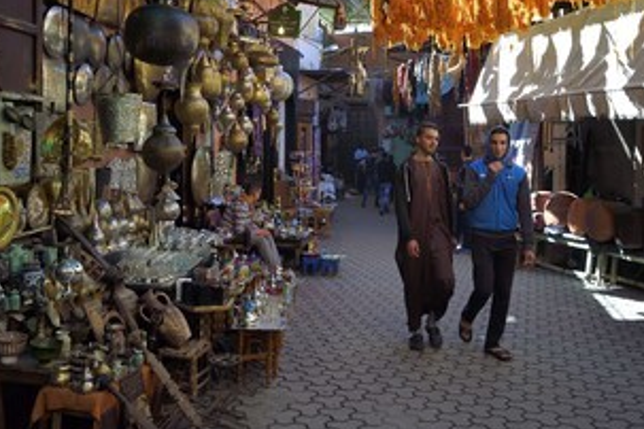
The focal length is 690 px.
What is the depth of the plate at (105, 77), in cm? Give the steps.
Edge pixels: (104, 64), (104, 94)
True size ~ 24.3 cm
Size in pixels = 94 - 64 = 30 px
Distance = focal length * true size / size in pixels = 690 * 24.3 / 30 = 558.9 cm
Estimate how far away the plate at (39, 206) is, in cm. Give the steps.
Edge pixels: (38, 183), (37, 229)
True size ~ 29.7 cm
Size in pixels = sqrt((38 - 37)**2 + (229 - 183)**2) = 46 px
Distance = focal length * true size / size in pixels = 690 * 29.7 / 46 = 445.5 cm
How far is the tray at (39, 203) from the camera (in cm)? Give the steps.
Edge pixels: (36, 183), (39, 229)
True size ~ 30.1 cm
Size in pixels = sqrt((39 - 36)**2 + (229 - 183)**2) = 46 px
Distance = focal length * true size / size in pixels = 690 * 30.1 / 46 = 451.5 cm
